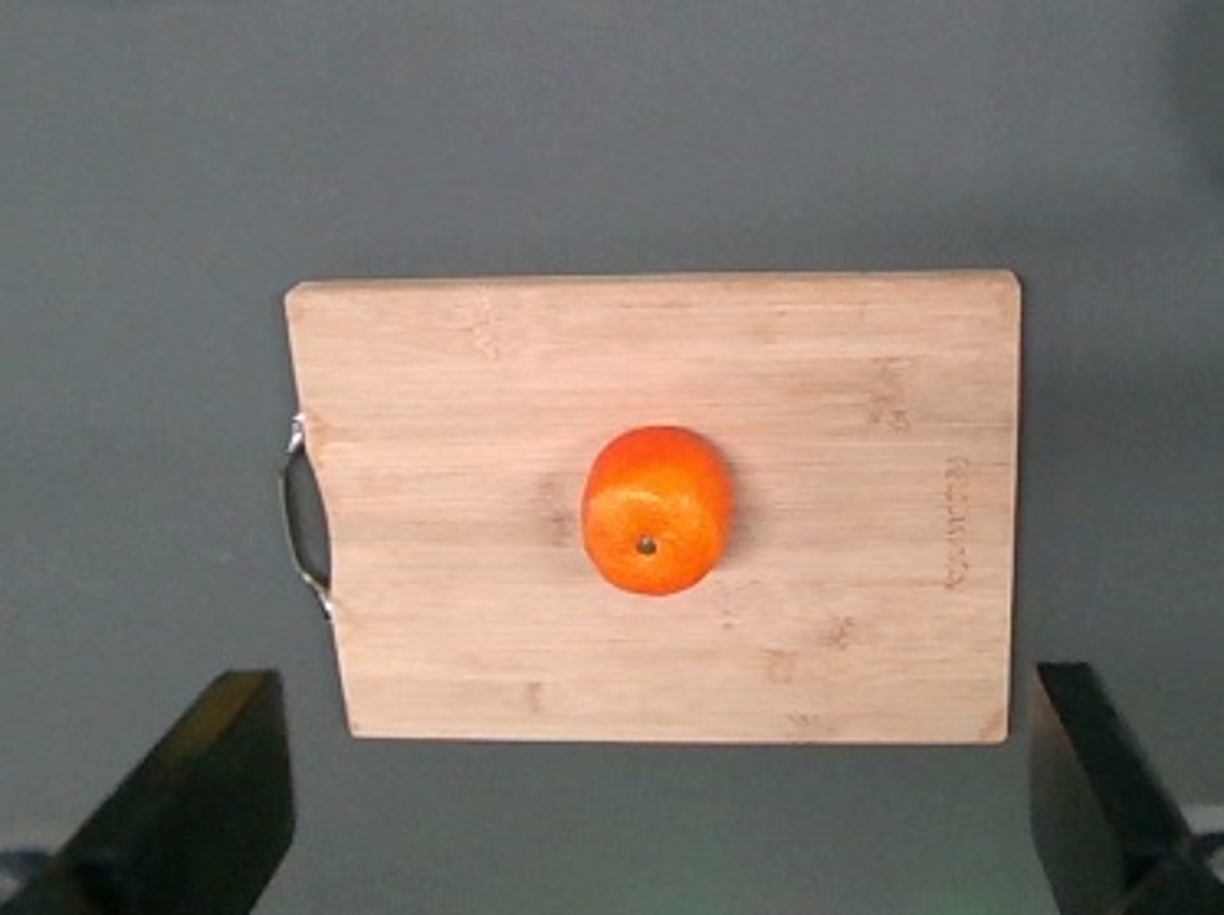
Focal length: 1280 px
Looking at the wooden cutting board, how wide is it (mm)? Roughly is fine. Number only.
324
To pick up the orange, how wide is it across (mm)? Roughly is fine. Number only.
63
What is the depth value of the orange (mm)? Roughly is fine. Number only.
536
Let me know the depth of the wooden cutting board. (in mm) Roughly is fine. Number only.
573
how far is it the wooden cutting board at [854, 395] to the orange at [657, 493]
(in mm) Roughly is fine. Number only.
101
